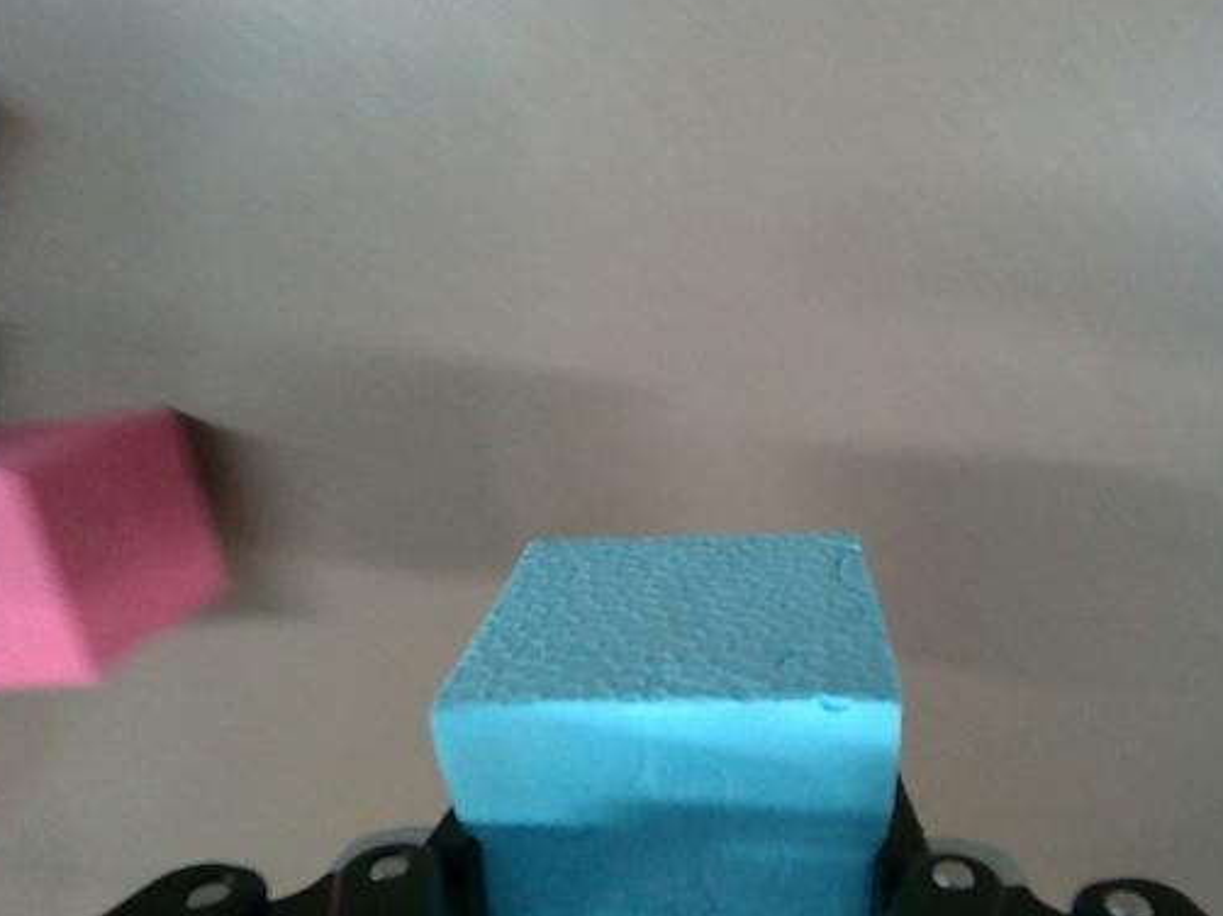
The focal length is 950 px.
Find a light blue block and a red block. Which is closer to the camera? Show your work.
Light blue block: pixel (666, 722), depth: about 11.6 cm
Red block: pixel (93, 551), depth: about 25.2 cm
Depths: 11.6 < 25.2
Answer: light blue block
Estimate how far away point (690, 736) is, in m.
0.117
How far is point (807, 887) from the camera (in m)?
0.122
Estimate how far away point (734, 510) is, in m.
0.287
